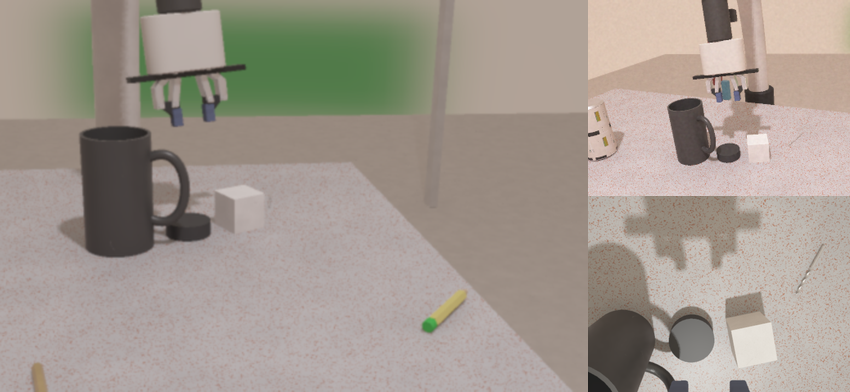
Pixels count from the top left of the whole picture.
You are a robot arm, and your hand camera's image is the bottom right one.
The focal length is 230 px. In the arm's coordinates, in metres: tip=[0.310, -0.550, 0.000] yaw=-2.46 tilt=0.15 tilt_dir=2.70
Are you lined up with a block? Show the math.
Block: at (751, 339)
Spot straight below the gripper: (702, 332)
Error right in the image ≈ 0.044 m
Error up in the image ≈ 0.000 m
Image right, in the arm's axes = (cos(yaw), sin(yaw)) = (cos(-2.46), sin(-2.46)) = (-0.777, -0.630)
Image up, in the arm's axes = (-sin(yaw), cos(yaw)) = (0.630, -0.777)
Move = error right × image right + error up × image up = 0.044 × (-0.777, -0.630) + 0.000 × (0.630, -0.777) = (-0.034, -0.028) m
Goal = tip + move = (0.310, -0.550) + (-0.034, -0.028) = (0.276, -0.578) m
Distance to move = √((-0.034)² + (-0.028)²) = 0.044 m
Lined up (within 0.02 m)? 0.044 ≥ 0.02, so no
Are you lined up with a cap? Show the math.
Cap: at (691, 338)
Spot straight below the gripper: (702, 332)
Error right in the image ≈ -0.011 m
Error up in the image ≈ -0.006 m
Image right, in the arm's axes = (cos(yaw), sin(yaw)) = (cos(-2.46), sin(-2.46)) = (-0.777, -0.630)
Image up, in the arm's axes = (-sin(yaw), cos(yaw)) = (0.630, -0.777)
Move = error right × image right + error up × image up = -0.011 × (-0.777, -0.630) + (-0.006) × (0.630, -0.777) = (0.005, 0.012) m
Goal = tip + move = (0.310, -0.550) + (0.005, 0.012) = (0.315, -0.538) m
Distance to move = √(0.005² + 0.012²) = 0.013 m
Lined up (within 0.02 m)? 0.013 < 0.02, so yes
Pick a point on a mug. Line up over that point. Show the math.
Mug: at (604, 357)
Spot straight below the gripper: (702, 332)
Error right in the image ≈ -0.065 m
Error up in the image ≈ 0.017 m (as if seen from straight overhead; perspective puts the point's pixel below the landing spot)
Image right, in the arm's axes = (cos(yaw), sin(yaw)) = (cos(-2.46), sin(-2.46)) = (-0.777, -0.630)
Image up, in the arm's axes = (-sin(yaw), cos(yaw)) = (0.630, -0.777)
Move = error right × image right + error up × image up = -0.065 × (-0.777, -0.630) + 0.017 × (0.630, -0.777) = (0.061, 0.028) m
Goal = tip + move = (0.310, -0.550) + (0.061, 0.028) = (0.371, -0.522) m
Distance to move = √(0.061² + 0.028²) = 0.067 m
Lined up before moving (within 0.02 m)? 0.067 ≥ 0.02, so no
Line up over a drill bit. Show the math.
Drill bit: at (811, 267)
Spot straight below the gripper: (702, 332)
Error right in the image ≈ 0.117 m
Error up in the image ≈ 0.063 m
Image right, in the arm's axes = (cos(yaw), sin(yaw)) = (cos(-2.46), sin(-2.46)) = (-0.777, -0.630)
Image up, in the arm's axes = (-sin(yaw), cos(yaw)) = (0.630, -0.777)
Move = error right × image right + error up × image up = 0.117 × (-0.777, -0.630) + 0.063 × (0.630, -0.777) = (-0.051, -0.123) m
Goal = tip + move = (0.310, -0.550) + (-0.051, -0.123) = (0.259, -0.673) m
Distance to move = √((-0.051)² + (-0.123)²) = 0.133 m
Lined up before moving (within 0.02 m)? 0.133 ≥ 0.02, so no
